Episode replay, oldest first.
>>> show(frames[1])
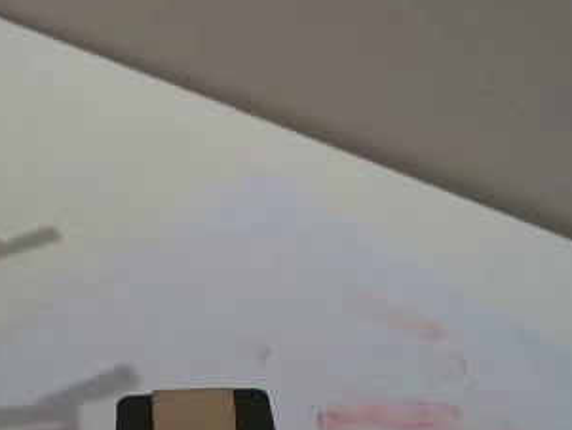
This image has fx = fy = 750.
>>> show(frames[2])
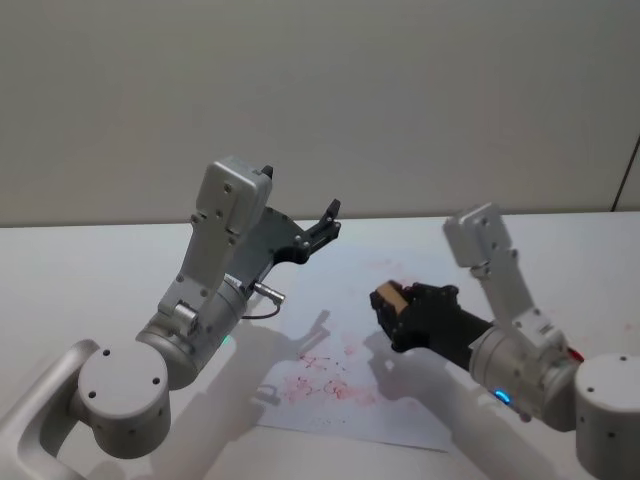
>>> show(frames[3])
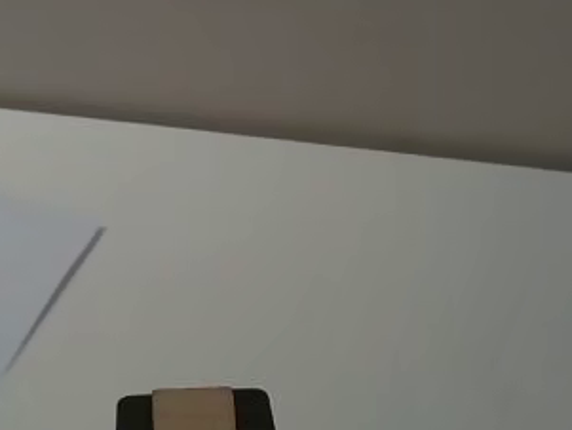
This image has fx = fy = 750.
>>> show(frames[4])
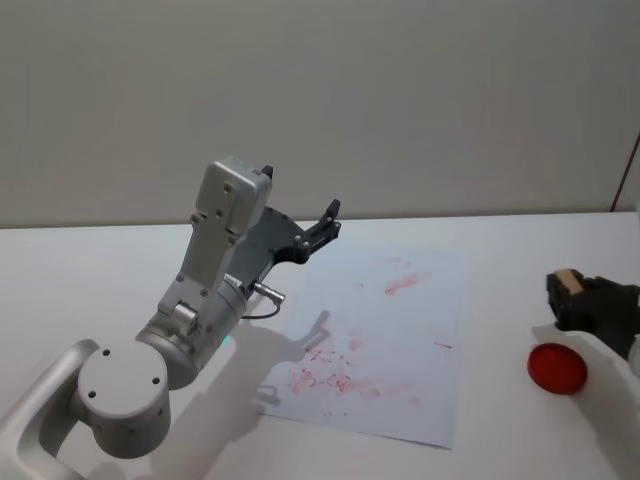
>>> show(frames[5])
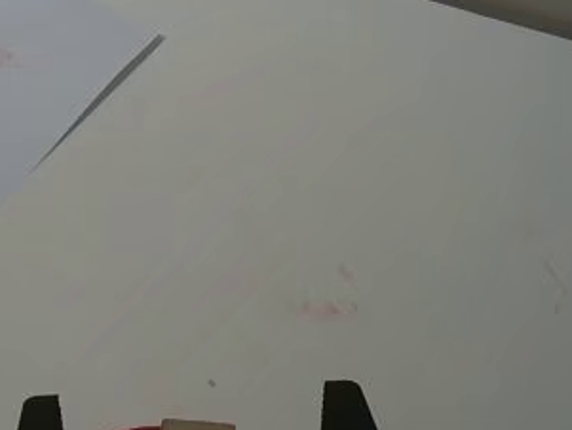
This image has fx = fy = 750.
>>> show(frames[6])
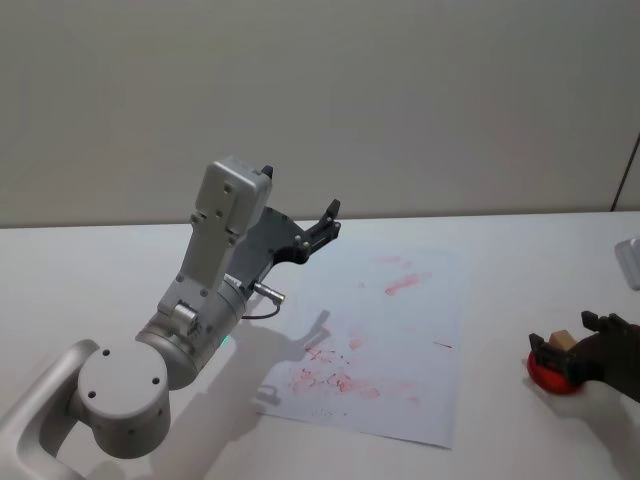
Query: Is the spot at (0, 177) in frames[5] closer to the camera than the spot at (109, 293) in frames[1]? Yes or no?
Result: yes
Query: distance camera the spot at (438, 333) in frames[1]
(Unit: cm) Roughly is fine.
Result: 33
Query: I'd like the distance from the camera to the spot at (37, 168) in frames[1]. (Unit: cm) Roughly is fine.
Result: 37
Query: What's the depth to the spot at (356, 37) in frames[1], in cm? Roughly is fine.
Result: 39
